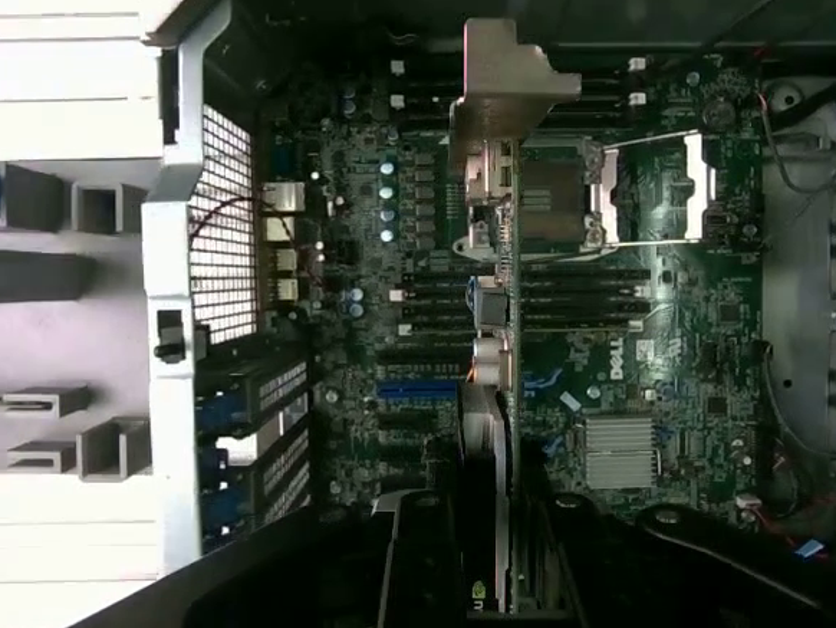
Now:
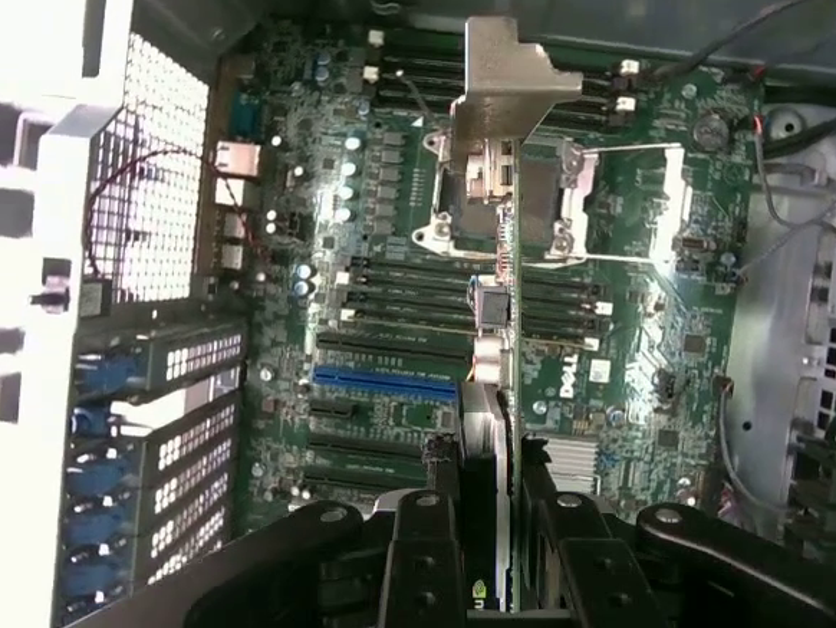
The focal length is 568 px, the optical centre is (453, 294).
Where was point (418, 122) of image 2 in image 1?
[445, 140]
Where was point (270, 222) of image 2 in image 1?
[319, 252]
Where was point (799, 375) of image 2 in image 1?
[829, 329]
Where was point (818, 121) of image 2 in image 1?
[814, 90]
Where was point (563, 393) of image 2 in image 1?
[614, 375]
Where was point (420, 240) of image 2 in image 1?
[461, 250]
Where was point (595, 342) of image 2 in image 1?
[638, 324]
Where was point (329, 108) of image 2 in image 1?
[359, 138]
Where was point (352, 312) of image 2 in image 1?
[409, 326]
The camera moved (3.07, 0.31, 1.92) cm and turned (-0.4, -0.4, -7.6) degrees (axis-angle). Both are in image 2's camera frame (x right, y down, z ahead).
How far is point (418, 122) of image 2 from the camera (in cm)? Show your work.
In image 1: (445, 140)
Lens distortion: small
With the camera's turn undone = (445, 140) rotated by (0.4, 0.4, 7.6) degrees = (470, 136)
Parallax in x = 470 - 418 = 52 px
Pixels from centre = 470 - 453 = 17 px
Depth = (focal length * move right - pixels from centre * move ahead) / parallax = (568 * 3.07 - 17 * 1.92) / 52 = (1743.76 - 32.64) / 52 = 1711.12 / 52 = 32.9 cm
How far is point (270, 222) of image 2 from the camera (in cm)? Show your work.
In image 1: (319, 252)
Lens distortion: small
With the camera's turn undone = (319, 252) rotated by (0.4, 0.4, 7.6) degrees = (330, 231)
Parallax in x = 330 - 270 = 60 px
Pixels from centre = 330 - 453 = -123 px
Depth = (focal length * move right - pixels from centre * move ahead) / parallax = (568 * 3.07 - (-123) * 1.92) / 60 = (1743.76 - (-236.16)) / 60 = 1979.92 / 60 = 33.0 cm
